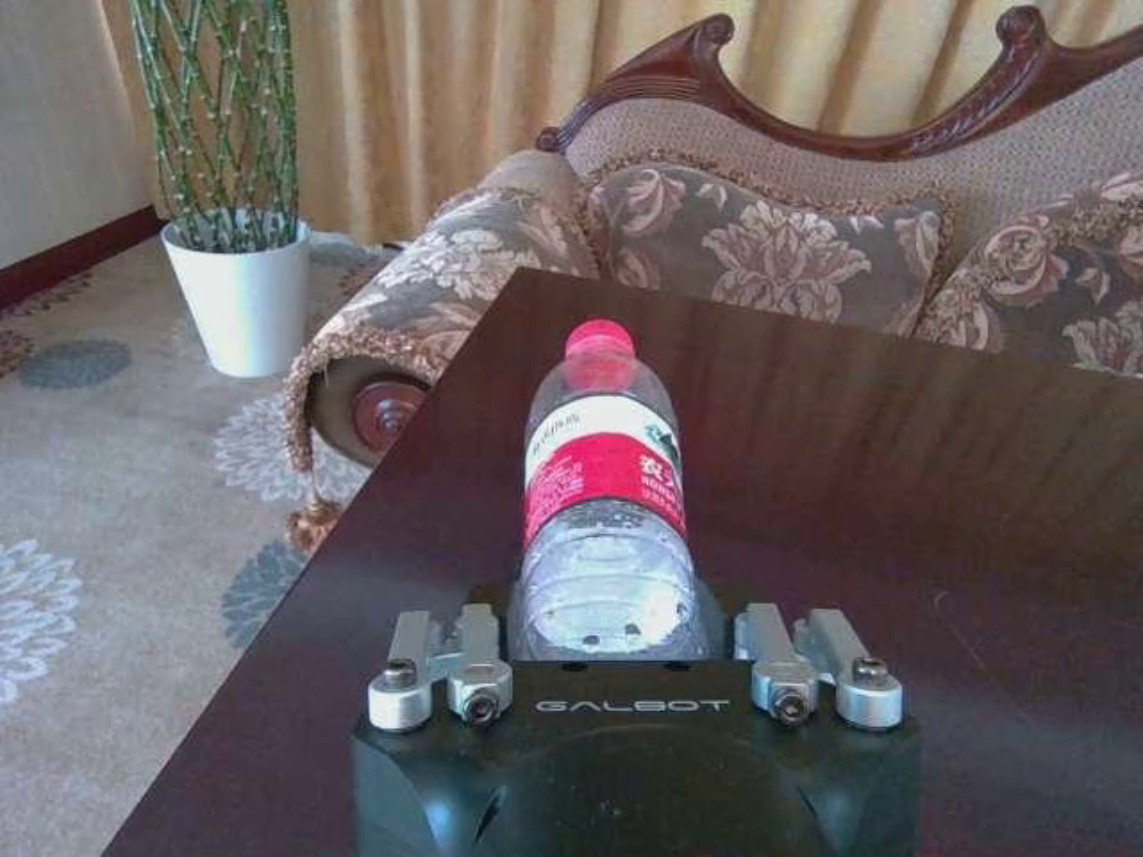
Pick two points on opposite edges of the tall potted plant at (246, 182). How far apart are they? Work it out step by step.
Physical size ≈ 30.4 cm
Endpoints: (160, 191), (297, 178)
Apparent size = sqrt((297 - 160)^2 + (191 - 178)^2) = 138 px
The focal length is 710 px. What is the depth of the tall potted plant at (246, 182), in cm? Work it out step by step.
Depth = focal length * physical size / apparent size = 710 * 30.4 / 138 = 156.4 cm
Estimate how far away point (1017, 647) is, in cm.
26.5
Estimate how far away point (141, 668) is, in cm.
112.2
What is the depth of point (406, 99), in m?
2.046
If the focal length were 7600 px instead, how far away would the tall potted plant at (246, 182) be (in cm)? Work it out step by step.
Depth = focal length * physical size / apparent size = 7600 * 30.4 / 138 = 1674.2 cm
